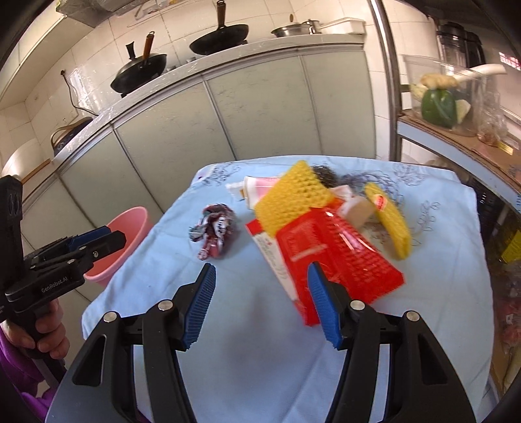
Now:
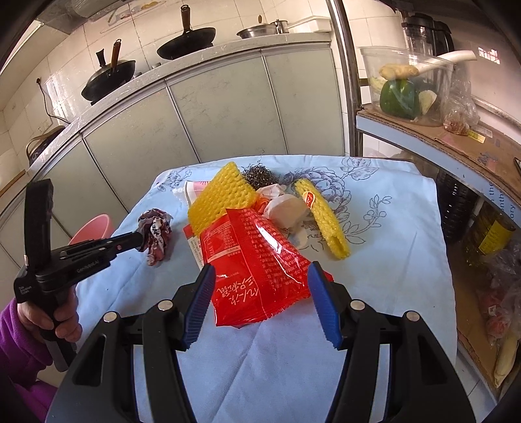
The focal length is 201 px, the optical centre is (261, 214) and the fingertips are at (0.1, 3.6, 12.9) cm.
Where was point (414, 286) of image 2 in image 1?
[462, 286]
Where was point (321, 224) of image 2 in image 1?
[394, 225]
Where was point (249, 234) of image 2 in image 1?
[332, 233]
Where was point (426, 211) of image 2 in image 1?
[468, 219]
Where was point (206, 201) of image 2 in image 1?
[278, 198]
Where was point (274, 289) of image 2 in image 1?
[359, 287]
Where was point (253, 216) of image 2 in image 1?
[334, 216]
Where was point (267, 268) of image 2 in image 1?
[351, 266]
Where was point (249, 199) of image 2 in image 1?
[327, 199]
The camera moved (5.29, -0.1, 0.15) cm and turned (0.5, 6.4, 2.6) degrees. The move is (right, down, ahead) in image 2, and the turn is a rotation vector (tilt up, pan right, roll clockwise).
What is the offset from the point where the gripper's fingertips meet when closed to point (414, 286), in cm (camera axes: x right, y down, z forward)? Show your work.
Match in image 1: (462, 286)
Lens distortion: too large to triangulate
Depth by eye ≈ 13.6 cm
Right of the camera ≈ 14.1 cm
Down from the camera ≈ 6.6 cm
From the fingertips = (right, down, depth) - fingertips = (14.1, 6.6, 13.6) - (0.1, 3.6, 12.9) = (14.0, 3.0, 0.7) cm
Is that point where the fingertips would close? no
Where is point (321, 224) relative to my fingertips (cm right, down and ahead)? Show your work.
Match in image 1: (394, 225)
Lens distortion: too large to triangulate
Depth by eye ≈ 16.6 cm
Right of the camera ≈ 5.2 cm
Down from the camera ≈ 0.8 cm
From the fingertips = (right, down, depth) - fingertips = (5.2, 0.8, 16.6) - (0.1, 3.6, 12.9) = (5.1, -2.8, 3.7) cm
Is that point where the fingertips would close? no
